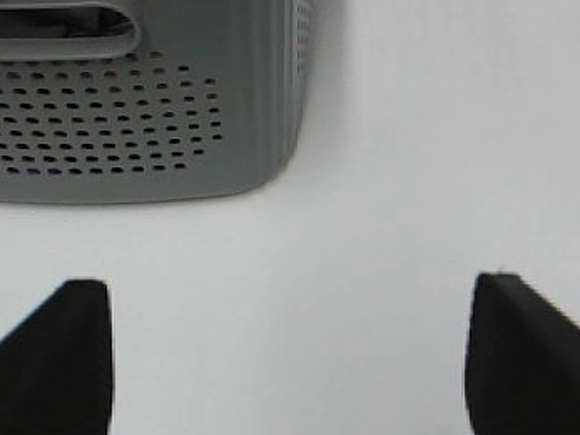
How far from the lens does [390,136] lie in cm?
46.2

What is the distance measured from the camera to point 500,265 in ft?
1.37

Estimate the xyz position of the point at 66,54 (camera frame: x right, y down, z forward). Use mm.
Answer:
(-90, -65, 326)

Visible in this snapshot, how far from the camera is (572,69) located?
48.8 cm

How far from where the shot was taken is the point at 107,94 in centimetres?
35.7

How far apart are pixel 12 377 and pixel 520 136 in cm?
40.7

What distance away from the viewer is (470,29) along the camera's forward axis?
50.8cm

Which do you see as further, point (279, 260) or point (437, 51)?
point (437, 51)

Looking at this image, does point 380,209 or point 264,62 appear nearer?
point 264,62

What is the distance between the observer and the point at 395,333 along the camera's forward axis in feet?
1.30

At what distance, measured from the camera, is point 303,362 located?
0.39m

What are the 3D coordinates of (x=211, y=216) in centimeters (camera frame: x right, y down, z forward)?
(-4.1, -0.1, 43.6)

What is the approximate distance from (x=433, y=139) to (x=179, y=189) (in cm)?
14.5

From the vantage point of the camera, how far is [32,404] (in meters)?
0.09

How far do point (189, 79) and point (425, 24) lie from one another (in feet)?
0.70

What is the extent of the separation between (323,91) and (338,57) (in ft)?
0.10

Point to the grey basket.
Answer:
[91,56]

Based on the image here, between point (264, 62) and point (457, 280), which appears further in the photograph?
point (457, 280)
